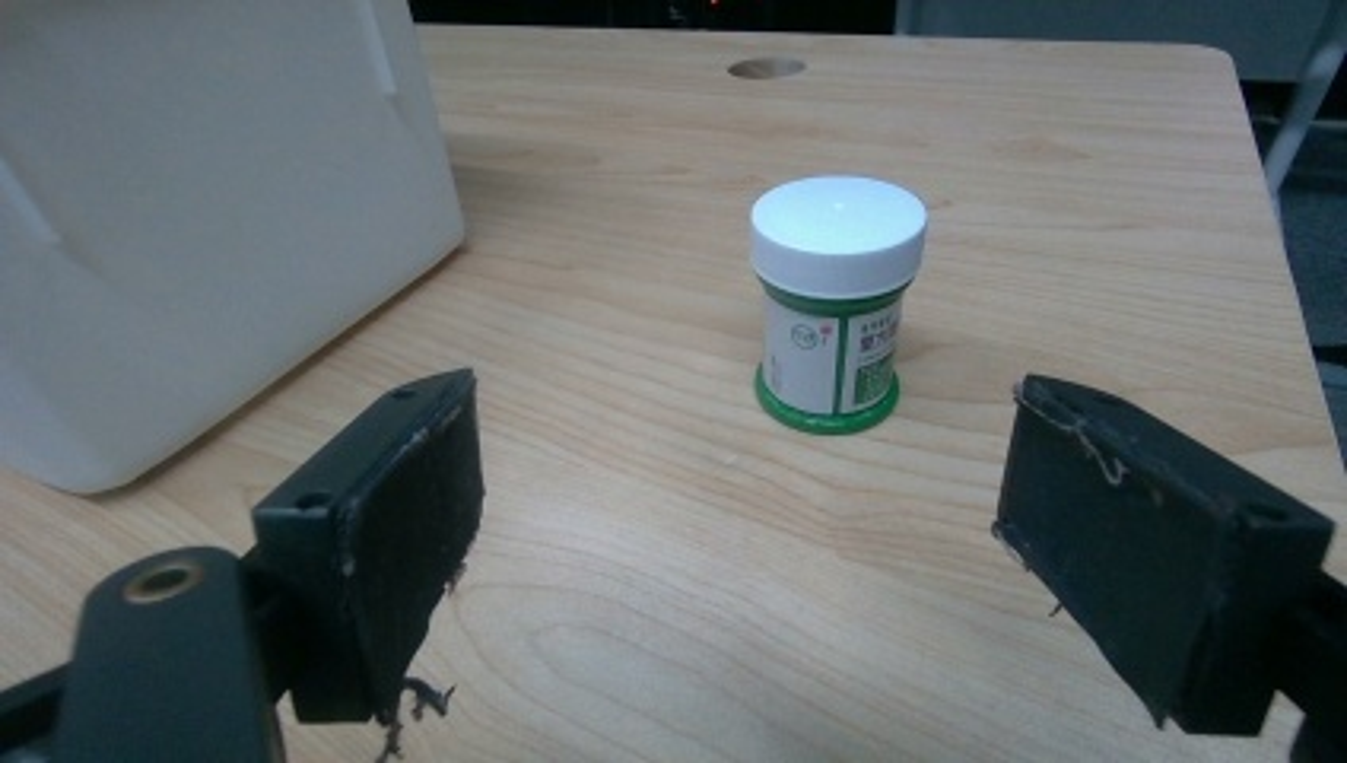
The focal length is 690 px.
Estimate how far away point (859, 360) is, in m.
0.167
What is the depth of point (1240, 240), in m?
0.234
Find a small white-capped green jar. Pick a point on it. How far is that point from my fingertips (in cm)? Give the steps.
Where the fingertips would meet: pixel (727, 421), depth ≈ 11.2 cm
Small white-capped green jar: pixel (840, 227), depth ≈ 15.4 cm
Ahead = object depth - fingertip depth = 15.4 - 11.2 = 4.2 cm
Right of the fingertips ≈ 2.9 cm
Down from the fingertips ≈ -4.1 cm
Total distance = sqrt(ahead^2 + right^2 + down^2) = sqrt(4.2^2 + 2.9^2 + (-4.1)^2) = 6.5 cm
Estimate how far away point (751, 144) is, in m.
0.341
